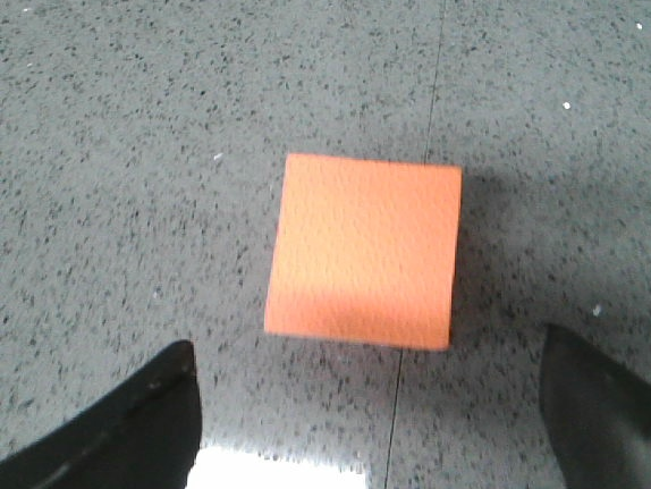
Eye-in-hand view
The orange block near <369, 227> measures 6.0 cm across.
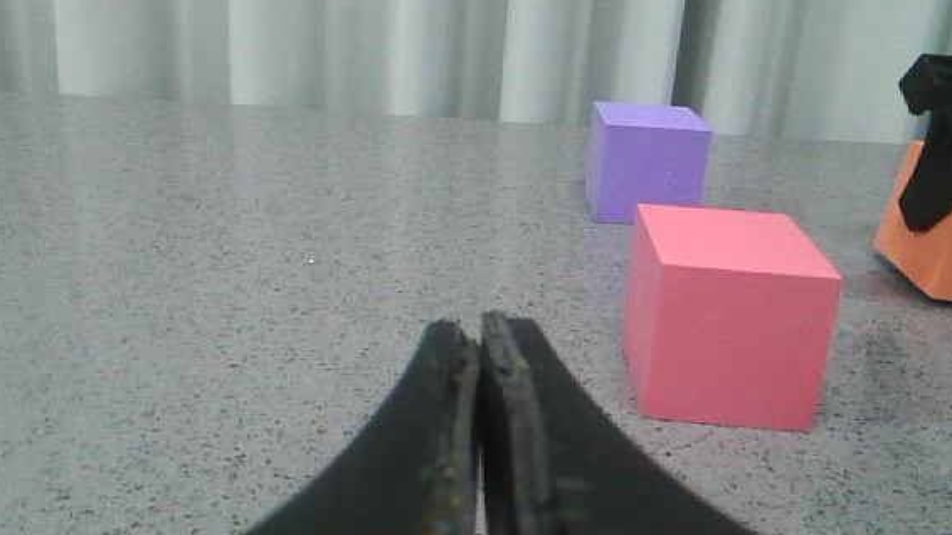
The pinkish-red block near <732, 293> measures 7.6 cm across.
